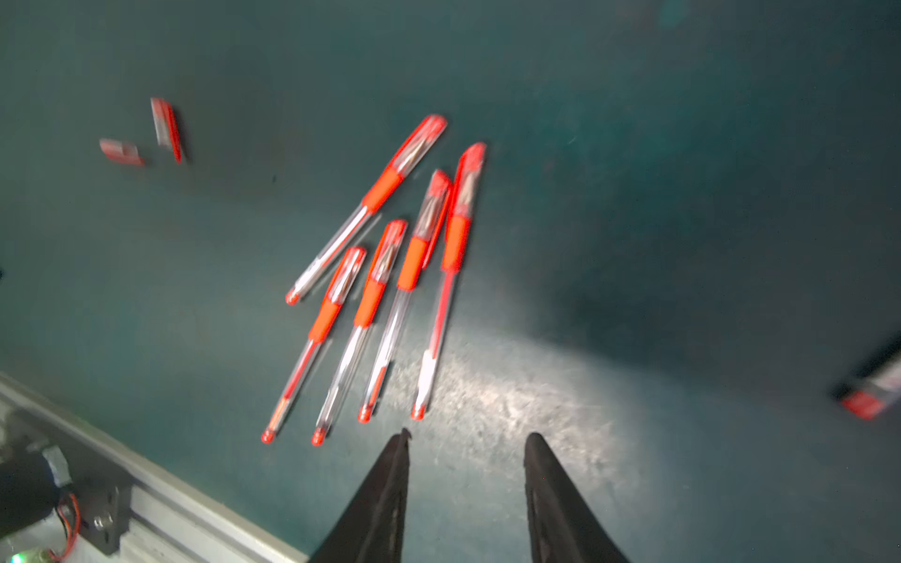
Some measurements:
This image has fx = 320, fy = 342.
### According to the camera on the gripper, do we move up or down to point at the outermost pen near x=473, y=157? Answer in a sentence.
Move the hand up.

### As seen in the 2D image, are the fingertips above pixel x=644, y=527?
Yes.

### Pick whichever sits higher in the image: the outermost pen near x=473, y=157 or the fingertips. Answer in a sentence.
In the image, the outermost pen near x=473, y=157 appears higher than the fingertips.

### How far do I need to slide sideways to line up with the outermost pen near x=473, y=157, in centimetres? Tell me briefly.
About 0.6 centimetres to the right, I think.

